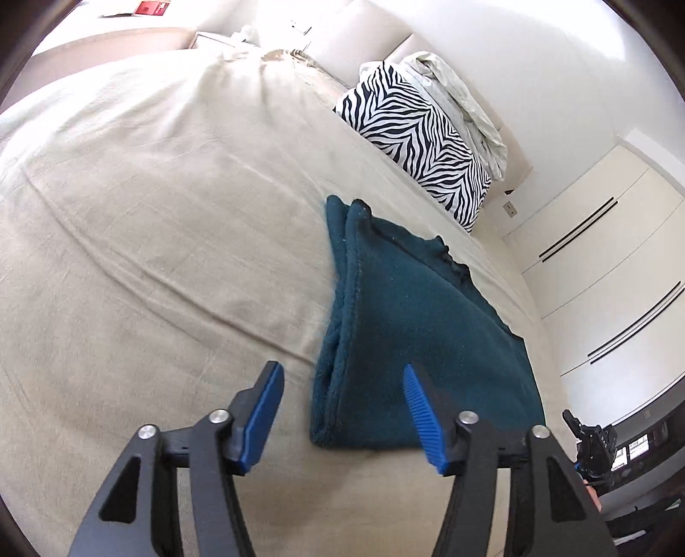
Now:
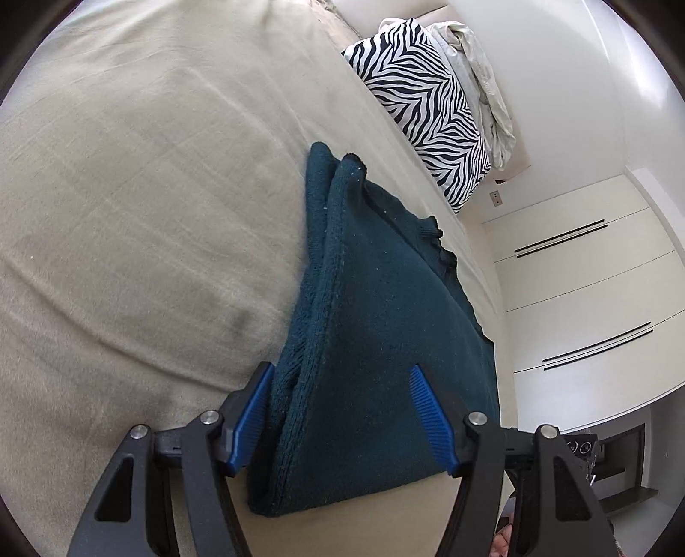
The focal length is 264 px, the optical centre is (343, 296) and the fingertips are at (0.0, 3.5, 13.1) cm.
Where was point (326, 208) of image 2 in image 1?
[344, 240]
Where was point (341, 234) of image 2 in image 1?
[357, 256]
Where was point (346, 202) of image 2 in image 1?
[358, 234]
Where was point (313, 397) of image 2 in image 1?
[348, 368]
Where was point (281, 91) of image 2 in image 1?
[295, 161]
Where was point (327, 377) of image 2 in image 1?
[359, 352]
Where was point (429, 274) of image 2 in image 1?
[438, 280]
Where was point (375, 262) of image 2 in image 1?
[389, 274]
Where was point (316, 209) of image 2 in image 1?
[337, 241]
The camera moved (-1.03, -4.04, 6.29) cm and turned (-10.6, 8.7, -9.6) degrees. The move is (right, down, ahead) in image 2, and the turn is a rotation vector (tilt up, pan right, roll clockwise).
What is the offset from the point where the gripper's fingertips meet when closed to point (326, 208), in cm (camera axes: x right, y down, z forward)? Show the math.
In image 1: (344, 240)
Lens distortion: too large to triangulate
Depth by eye: about 16.4 cm
Right of the camera: about -1.1 cm
Down from the camera: about -5.7 cm
From the fingertips = (right, down, depth) - fingertips = (-1.1, -5.7, 16.4) - (0.0, 3.5, 13.1) = (-1.1, -9.2, 3.3) cm
Between the fingers? no
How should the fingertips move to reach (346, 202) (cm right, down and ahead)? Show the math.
In image 1: (358, 234)
Lens distortion: too large to triangulate
Depth by eye: about 17.3 cm
Right of the camera: about 0.2 cm
Down from the camera: about -6.5 cm
From the fingertips = (right, down, depth) - fingertips = (0.2, -6.5, 17.3) - (0.0, 3.5, 13.1) = (0.2, -10.0, 4.2) cm
Between the fingers? no
